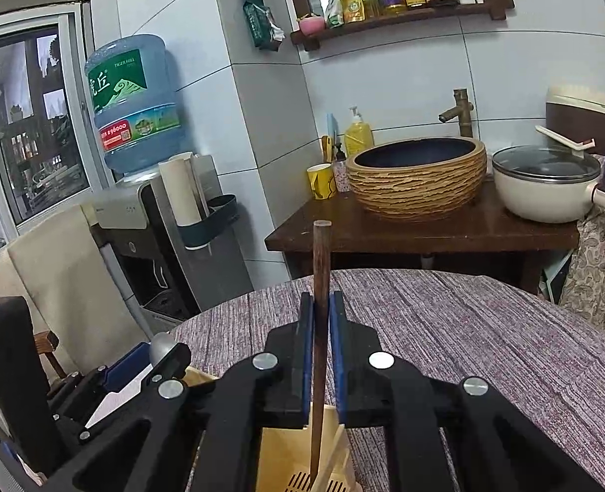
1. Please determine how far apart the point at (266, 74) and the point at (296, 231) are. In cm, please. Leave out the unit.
48.6
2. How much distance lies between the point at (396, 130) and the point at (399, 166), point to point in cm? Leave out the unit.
17.8
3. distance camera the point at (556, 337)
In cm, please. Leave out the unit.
28.3
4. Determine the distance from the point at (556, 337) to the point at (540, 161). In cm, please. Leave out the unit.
42.0
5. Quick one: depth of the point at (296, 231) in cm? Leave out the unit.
82.6
